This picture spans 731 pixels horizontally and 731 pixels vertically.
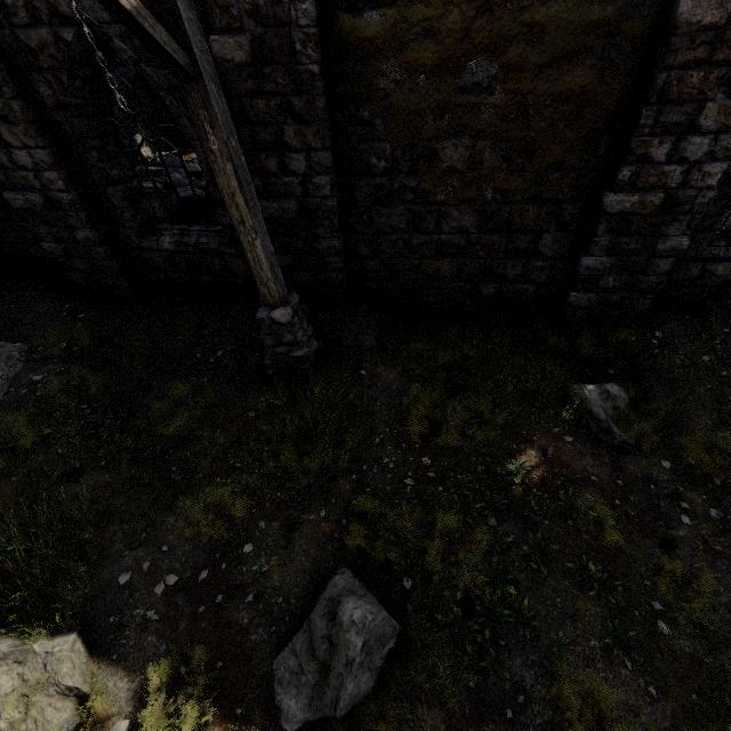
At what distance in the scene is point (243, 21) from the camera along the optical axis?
444 centimetres

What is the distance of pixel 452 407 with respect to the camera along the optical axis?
5355 millimetres

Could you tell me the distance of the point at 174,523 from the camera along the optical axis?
14.4 feet

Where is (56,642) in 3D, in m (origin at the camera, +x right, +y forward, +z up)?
(-2.69, 3.19, -2.41)

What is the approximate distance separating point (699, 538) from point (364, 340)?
202 inches

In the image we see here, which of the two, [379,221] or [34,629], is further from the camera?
[379,221]

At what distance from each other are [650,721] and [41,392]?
8.23 metres

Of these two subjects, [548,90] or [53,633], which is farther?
[548,90]

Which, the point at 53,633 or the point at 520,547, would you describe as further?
the point at 520,547

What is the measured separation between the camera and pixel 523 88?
15.5 ft

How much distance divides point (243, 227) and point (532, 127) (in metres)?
4.14

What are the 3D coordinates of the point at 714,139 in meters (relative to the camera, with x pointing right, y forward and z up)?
(4.36, 4.56, 2.82)

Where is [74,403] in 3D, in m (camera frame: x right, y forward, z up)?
(-4.33, 5.45, -0.57)

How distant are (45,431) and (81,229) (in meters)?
4.01

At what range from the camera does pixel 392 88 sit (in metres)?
4.96

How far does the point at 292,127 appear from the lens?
203 inches

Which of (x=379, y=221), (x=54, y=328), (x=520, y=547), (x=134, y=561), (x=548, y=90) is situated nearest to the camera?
(x=134, y=561)

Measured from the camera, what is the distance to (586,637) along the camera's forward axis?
3.72 meters

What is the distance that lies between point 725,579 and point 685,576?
1.39ft

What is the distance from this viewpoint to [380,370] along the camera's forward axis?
5902mm

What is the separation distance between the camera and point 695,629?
3.84 m

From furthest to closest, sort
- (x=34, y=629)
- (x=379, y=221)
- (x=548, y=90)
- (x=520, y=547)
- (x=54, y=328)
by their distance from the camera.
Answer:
(x=54, y=328) > (x=379, y=221) > (x=548, y=90) > (x=520, y=547) > (x=34, y=629)

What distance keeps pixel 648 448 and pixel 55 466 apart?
313 inches
